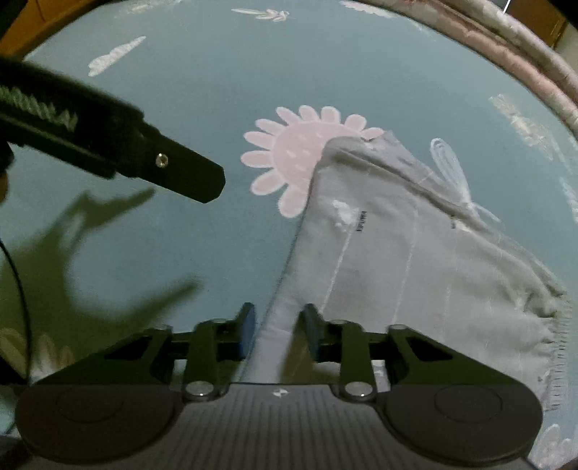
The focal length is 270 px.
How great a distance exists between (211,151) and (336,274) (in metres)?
0.142

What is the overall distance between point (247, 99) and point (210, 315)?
0.687ft

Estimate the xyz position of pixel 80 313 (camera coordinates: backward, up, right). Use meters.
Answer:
(-0.151, -0.047, -0.144)

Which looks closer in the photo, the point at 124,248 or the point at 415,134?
the point at 124,248

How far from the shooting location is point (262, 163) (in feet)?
0.688

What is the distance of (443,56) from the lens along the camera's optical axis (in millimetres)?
376

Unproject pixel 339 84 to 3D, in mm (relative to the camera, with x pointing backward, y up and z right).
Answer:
(-266, 191, 70)

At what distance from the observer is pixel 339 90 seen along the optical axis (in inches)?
10.27

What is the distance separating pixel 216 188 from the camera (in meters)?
0.106

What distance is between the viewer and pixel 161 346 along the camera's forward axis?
0.072 m

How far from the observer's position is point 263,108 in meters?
0.238

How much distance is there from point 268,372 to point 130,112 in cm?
14.6

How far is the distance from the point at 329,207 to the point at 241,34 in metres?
0.338

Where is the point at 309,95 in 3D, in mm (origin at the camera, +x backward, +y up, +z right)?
(-252, 162, 32)

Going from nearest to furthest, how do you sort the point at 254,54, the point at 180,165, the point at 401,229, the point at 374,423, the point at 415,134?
the point at 374,423, the point at 180,165, the point at 401,229, the point at 415,134, the point at 254,54

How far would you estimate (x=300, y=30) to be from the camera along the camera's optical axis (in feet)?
1.092

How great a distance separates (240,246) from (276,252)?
2.5 centimetres

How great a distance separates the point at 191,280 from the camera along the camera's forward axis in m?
0.168

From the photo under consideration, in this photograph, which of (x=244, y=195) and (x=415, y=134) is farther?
(x=415, y=134)

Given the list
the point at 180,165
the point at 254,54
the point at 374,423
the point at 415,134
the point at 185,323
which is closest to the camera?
the point at 374,423

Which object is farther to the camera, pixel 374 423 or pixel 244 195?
pixel 244 195

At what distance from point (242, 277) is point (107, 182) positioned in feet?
0.487

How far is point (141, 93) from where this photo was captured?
244mm
